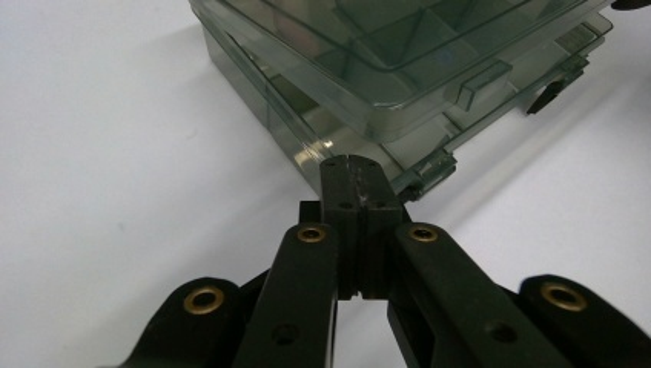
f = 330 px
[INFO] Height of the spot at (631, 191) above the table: 0.0 cm
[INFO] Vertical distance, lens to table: 14.5 cm
